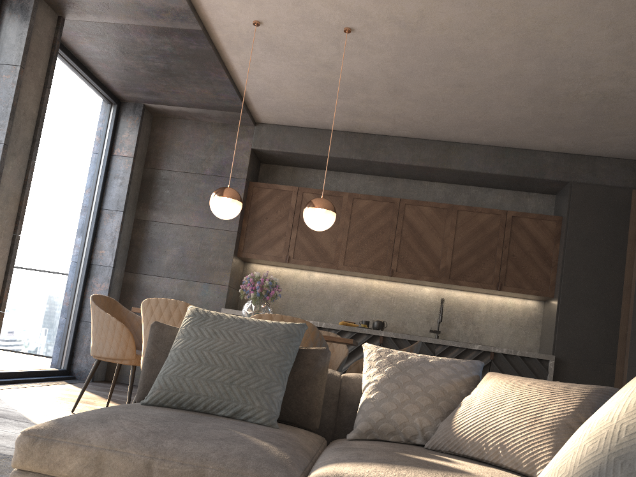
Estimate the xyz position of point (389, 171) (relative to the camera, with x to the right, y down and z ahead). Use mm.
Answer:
(803, -743, 6431)

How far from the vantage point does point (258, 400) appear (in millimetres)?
1999

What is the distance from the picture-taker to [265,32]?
458 cm

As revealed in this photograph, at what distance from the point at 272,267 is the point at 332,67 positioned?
8.13 feet

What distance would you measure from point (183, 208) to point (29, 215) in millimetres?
1692

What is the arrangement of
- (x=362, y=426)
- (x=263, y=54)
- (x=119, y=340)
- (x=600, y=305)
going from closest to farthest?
(x=362, y=426)
(x=119, y=340)
(x=263, y=54)
(x=600, y=305)

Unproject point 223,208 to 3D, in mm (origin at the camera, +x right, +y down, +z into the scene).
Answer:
(-677, -210, 4076)

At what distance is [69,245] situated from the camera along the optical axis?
5.59 m

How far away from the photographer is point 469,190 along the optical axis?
6474mm

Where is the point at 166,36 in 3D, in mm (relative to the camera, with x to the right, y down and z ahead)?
(-1233, -1642, 4764)

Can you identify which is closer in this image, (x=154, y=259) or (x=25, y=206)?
(x=25, y=206)

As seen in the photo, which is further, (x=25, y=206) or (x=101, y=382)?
(x=101, y=382)

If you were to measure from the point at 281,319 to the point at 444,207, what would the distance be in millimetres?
3474

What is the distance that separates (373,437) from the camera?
2.03 m

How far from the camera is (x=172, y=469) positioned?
1.50 meters

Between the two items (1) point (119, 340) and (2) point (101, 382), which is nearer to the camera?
(1) point (119, 340)

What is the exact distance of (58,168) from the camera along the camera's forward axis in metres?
5.31

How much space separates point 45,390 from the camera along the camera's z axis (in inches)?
181

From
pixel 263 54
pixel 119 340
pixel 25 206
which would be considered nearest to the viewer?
pixel 119 340

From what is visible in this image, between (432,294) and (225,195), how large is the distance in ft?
10.1

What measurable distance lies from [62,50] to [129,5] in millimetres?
1151

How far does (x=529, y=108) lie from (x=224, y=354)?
4.07m

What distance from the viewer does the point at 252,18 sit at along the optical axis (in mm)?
4410
